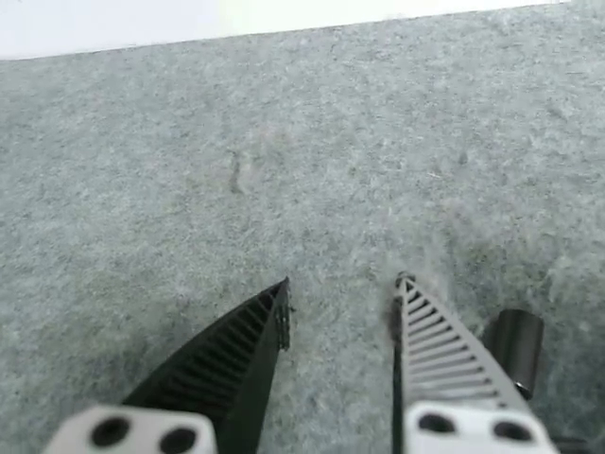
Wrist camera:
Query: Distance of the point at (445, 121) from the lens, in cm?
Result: 29.5 cm
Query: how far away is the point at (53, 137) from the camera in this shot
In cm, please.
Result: 34.4 cm
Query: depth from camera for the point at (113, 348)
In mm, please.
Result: 213 mm
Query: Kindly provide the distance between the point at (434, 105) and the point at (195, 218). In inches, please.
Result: 7.4 in
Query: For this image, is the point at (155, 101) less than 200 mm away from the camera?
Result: no
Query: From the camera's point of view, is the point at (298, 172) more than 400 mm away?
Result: no
